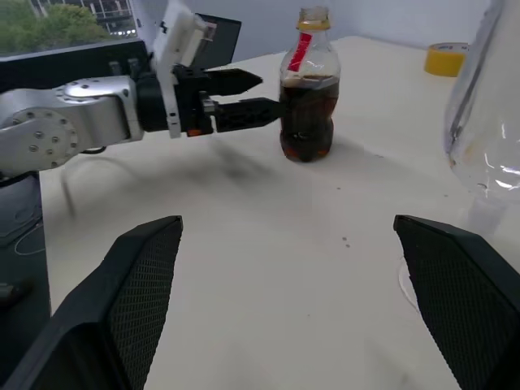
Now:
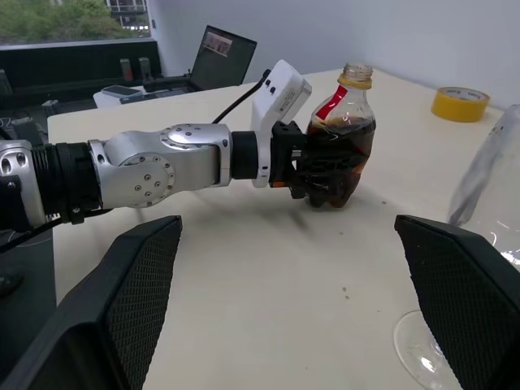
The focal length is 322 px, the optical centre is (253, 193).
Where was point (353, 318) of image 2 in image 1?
[353, 267]
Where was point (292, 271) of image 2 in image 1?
[289, 231]
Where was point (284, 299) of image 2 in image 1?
[282, 257]
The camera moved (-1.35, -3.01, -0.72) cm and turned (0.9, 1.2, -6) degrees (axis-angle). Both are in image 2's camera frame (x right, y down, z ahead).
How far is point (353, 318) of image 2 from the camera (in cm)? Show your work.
Same point in image 1: (353, 267)
Lens distortion: small
Corrected for the turn = (353, 267) rotated by (-0.9, -1.2, 6) degrees = (338, 282)
Shift in y = 282 - 318 = -36 px
Pixels from centre = 282 - 193 = 89 px
Depth = (focal length * move down - pixels from centre * move ahead) / shift = (322 * (-3.01) - 89 * (-0.72)) / (-36) = (-969.22 - (-64.08)) / (-36) = -905.14 / (-36) = 25.1 cm
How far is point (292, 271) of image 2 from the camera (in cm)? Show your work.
Same point in image 1: (289, 231)
Lens distortion: small
Corrected for the turn = (289, 231) rotated by (-0.9, -1.2, 6) degrees = (278, 239)
Shift in y = 239 - 271 = -32 px
Pixels from centre = 239 - 193 = 46 px
Depth = (focal length * move down - pixels from centre * move ahead) / shift = (322 * (-3.01) - 46 * (-0.72)) / (-32) = (-969.22 - (-33.12)) / (-32) = -936.1 / (-32) = 29.3 cm
